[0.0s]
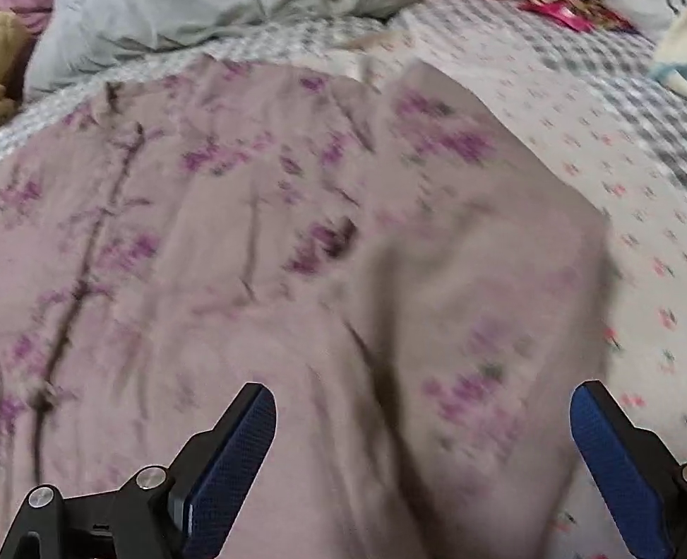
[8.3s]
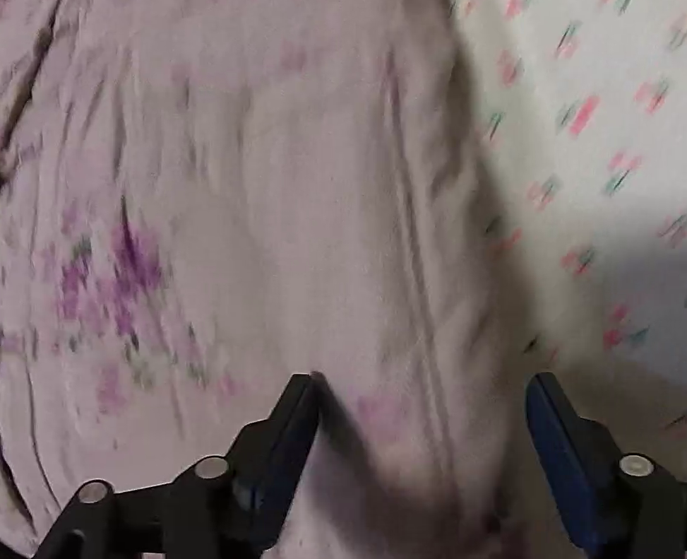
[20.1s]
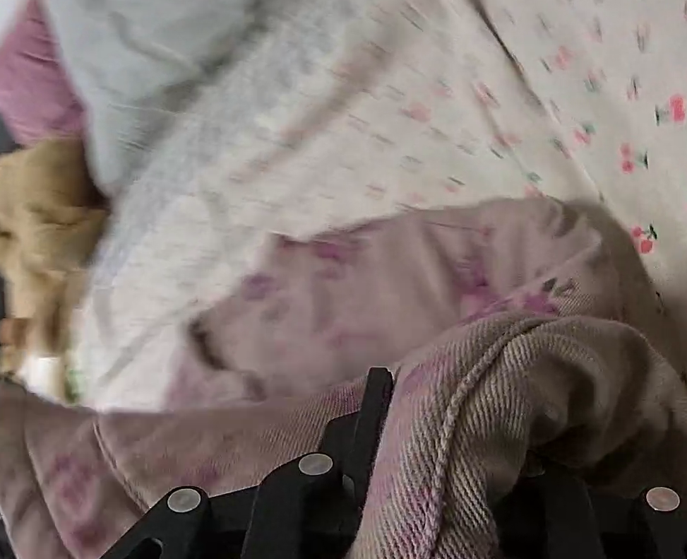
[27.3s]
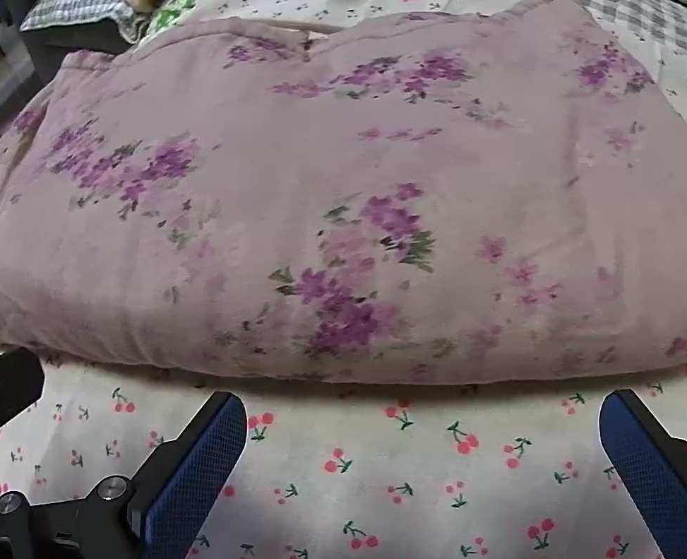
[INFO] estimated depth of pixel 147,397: 8.7 inches
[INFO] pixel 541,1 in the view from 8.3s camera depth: 5.5 inches
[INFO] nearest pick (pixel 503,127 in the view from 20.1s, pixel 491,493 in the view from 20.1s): pixel 491,493 in the view from 20.1s
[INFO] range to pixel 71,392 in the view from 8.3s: 7.0 inches
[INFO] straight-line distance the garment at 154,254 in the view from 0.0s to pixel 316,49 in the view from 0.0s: 13.4 inches
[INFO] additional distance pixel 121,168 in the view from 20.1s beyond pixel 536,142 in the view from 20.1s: 18.6 inches
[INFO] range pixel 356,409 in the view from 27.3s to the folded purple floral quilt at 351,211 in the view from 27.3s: 3.9 inches
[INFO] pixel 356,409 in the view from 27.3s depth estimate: 8.3 inches
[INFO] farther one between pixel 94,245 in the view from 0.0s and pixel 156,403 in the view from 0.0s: pixel 94,245 in the view from 0.0s
